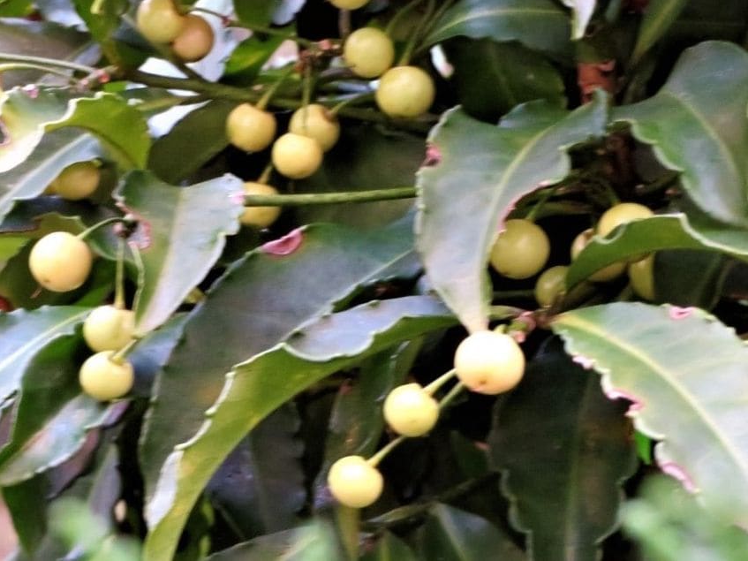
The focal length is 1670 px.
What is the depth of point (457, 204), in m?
0.210
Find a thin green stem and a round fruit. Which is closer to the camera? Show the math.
Thin green stem: at (328, 198), depth: about 23.1 cm
Round fruit: at (488, 362), depth: about 20.1 cm
Compare the depths: 20.1 < 23.1
Answer: round fruit
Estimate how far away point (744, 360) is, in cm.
19.6
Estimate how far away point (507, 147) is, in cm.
21.7
